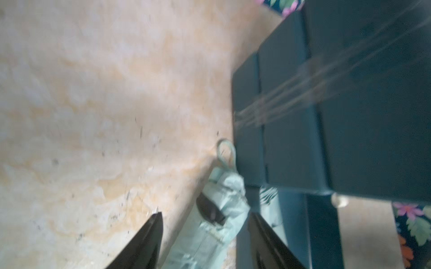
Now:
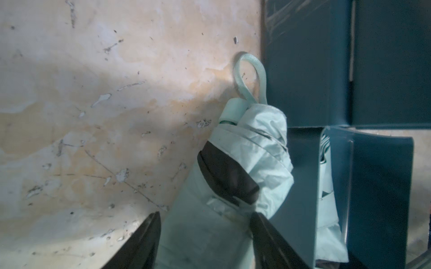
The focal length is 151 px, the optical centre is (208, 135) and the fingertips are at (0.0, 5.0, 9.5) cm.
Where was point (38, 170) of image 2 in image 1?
[117, 207]
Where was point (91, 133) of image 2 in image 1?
[142, 188]
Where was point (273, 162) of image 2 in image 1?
[234, 204]
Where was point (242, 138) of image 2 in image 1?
[218, 190]
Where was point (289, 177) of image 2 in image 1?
[243, 212]
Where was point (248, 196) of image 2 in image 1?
[220, 221]
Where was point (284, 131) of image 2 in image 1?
[242, 186]
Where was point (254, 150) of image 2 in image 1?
[222, 198]
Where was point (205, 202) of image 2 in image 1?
[199, 225]
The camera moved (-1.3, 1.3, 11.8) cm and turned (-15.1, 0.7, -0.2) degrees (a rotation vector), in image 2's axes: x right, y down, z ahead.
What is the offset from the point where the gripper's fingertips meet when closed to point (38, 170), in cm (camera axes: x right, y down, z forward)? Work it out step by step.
Match in image 1: (117, 207)
Lens distortion: small
Corrected for the turn = (117, 207) rotated by (15.1, -0.7, 0.2) degrees = (122, 163)
Disparity in x = 122 - 38 = 84 px
Pixels from centre = 122 - 208 = -86 px
Depth = (focal length × move right - pixels from centre × move ahead) / disparity = (151 × (-1.3) - (-86) × 11.8) / 84 = (-196.3 - (-1014.8)) / 84 = 818.5 / 84 = 9.7 cm
Right of the camera ≈ -11.0 cm
Down from the camera ≈ 2.1 cm
Offset = (right, down, depth) - fingertips = (-11.0, 2.1, 9.7) - (0.0, 5.0, 9.5) = (-11.0, -2.9, 0.2) cm
Would closing now pinch that exact spot? no
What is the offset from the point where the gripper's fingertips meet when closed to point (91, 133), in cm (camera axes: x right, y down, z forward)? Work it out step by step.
Match in image 1: (142, 188)
Lens distortion: small
Corrected for the turn = (142, 188) rotated by (15.1, -0.7, 0.2) degrees = (143, 146)
Disparity in x = 143 - 91 = 52 px
Pixels from centre = 143 - 208 = -65 px
Depth = (focal length × move right - pixels from centre × move ahead) / disparity = (151 × (-1.3) - (-65) × 11.8) / 52 = (-196.3 - (-767)) / 52 = 570.7 / 52 = 11.0 cm
Right of the camera = (x - centre x) × depth / focal length = (91 - 208) × 11.0 / 151 = -8.5 cm
Down from the camera = (y - centre y) × depth / focal length = (133 - 135) × 11.0 / 151 = -0.1 cm
Offset = (right, down, depth) - fingertips = (-8.5, -0.1, 11.0) - (0.0, 5.0, 9.5) = (-8.5, -5.1, 1.5) cm
Would closing now pinch that exact spot? no
